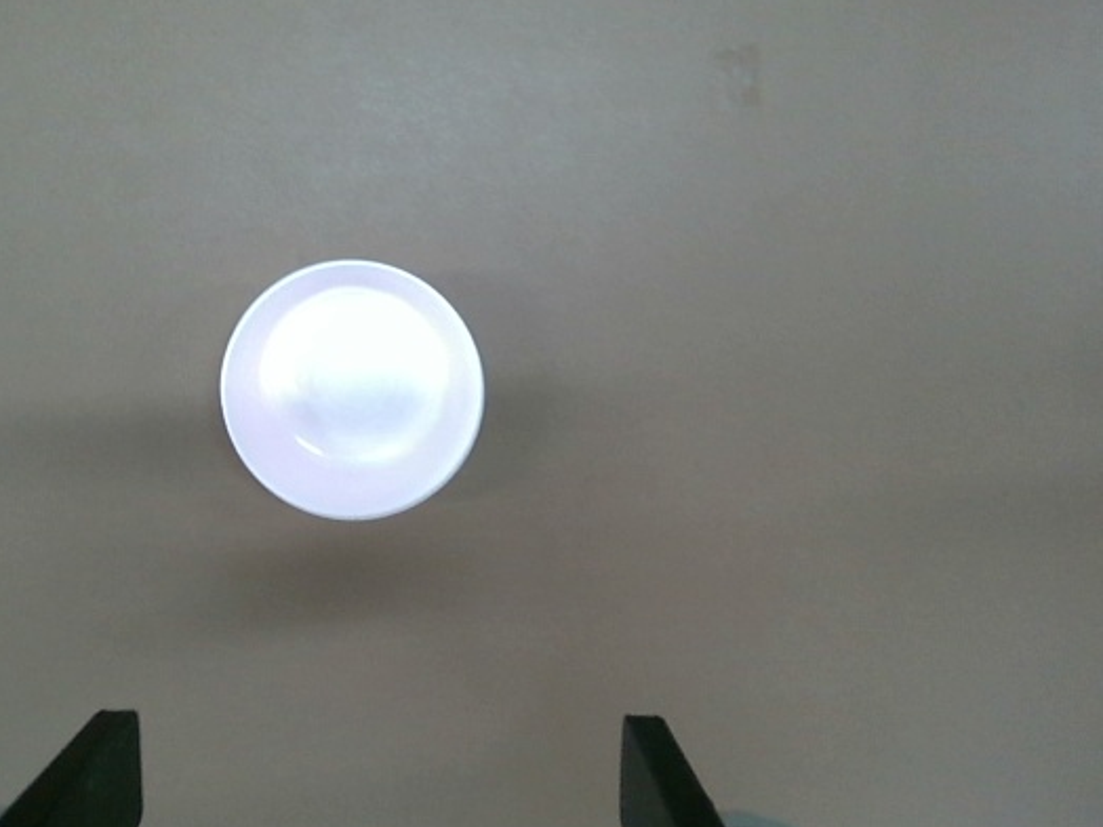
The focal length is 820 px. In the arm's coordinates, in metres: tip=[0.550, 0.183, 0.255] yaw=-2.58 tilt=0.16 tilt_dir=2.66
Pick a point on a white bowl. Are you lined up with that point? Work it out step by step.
White bowl: pixel (352, 381)
Going straight down, the gripper lands at: (374, 431)
Offset right in the picture ~ -0.010 m
Offset up in the picture ~ 0.025 m
Picture right, in the arm's axes = (cos(yaw), sin(yaw)) = (cos(-2.58), sin(-2.58)) = (-0.846, -0.533)
Picture up, in the arm's axes = (-sin(yaw), cos(yaw)) = (0.533, -0.846)
Move = offset right * picture right + offset up * picture up = -0.010 * (-0.846, -0.533) + 0.025 * (0.533, -0.846) = (0.022, -0.016) m
Goal = tip + move = (0.550, 0.183) + (0.022, -0.016) = (0.572, 0.167) m
Length of the move = sqrt(0.022**2 + (-0.016)**2) = 0.027 m
Lined up (within 0.02 m)? 0.027 >= 0.02, so no
